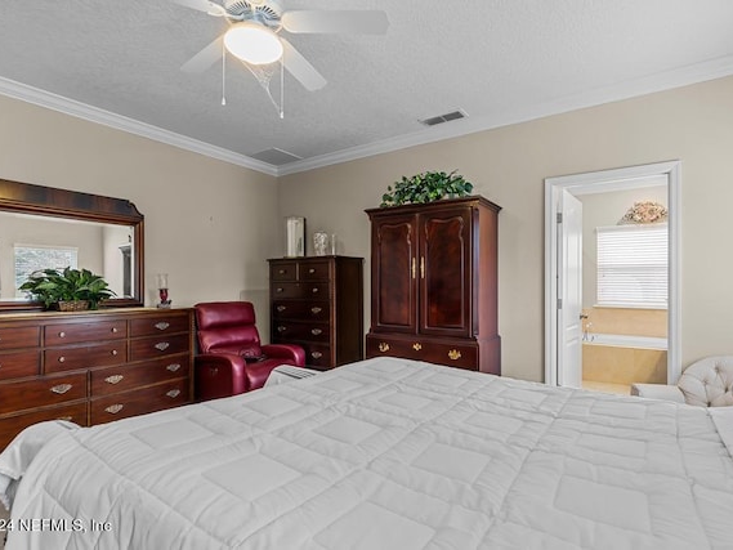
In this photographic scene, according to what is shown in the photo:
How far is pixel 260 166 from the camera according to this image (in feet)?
16.7

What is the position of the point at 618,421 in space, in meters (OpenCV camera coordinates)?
(0.92, 0.53, 1.43)

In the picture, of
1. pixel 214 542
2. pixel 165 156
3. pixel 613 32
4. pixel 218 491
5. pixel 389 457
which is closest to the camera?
pixel 214 542

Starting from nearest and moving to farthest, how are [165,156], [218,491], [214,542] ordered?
[214,542], [218,491], [165,156]

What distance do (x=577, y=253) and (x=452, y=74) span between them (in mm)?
2147

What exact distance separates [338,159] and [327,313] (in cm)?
185

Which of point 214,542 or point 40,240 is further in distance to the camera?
point 40,240

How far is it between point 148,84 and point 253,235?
219 cm

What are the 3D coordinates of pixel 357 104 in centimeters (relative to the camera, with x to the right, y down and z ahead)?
(-7, -146, 342)

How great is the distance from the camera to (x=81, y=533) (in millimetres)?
1055

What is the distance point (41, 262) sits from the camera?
3.31 meters

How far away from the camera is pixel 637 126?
3034 mm

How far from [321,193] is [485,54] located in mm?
2673

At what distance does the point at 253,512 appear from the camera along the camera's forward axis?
89 cm

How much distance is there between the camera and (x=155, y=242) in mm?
4040

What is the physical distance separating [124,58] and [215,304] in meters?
2.27

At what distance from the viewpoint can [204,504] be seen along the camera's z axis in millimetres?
926

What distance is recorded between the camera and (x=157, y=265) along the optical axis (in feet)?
13.3

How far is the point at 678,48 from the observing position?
101 inches

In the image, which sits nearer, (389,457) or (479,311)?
(389,457)

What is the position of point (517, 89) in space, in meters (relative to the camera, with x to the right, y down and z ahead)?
(1.19, -1.47, 3.12)

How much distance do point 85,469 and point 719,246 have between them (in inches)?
146

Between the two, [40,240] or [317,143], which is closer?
[40,240]
